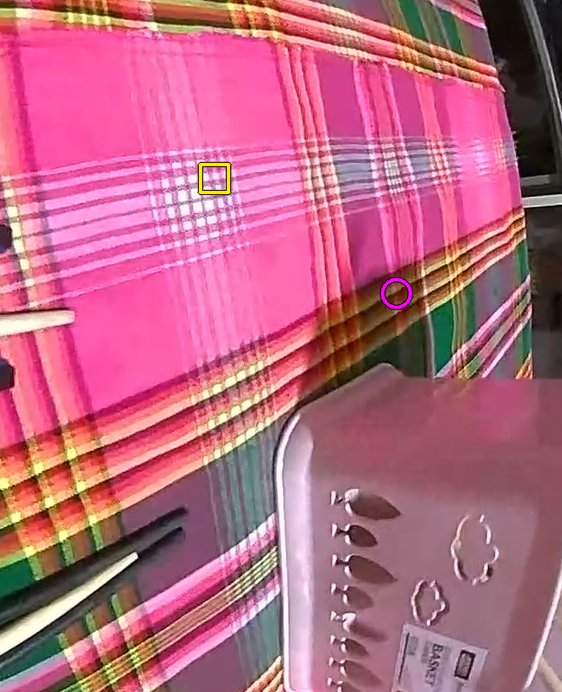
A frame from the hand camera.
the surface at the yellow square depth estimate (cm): 17
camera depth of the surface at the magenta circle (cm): 27
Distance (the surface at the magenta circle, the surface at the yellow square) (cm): 13
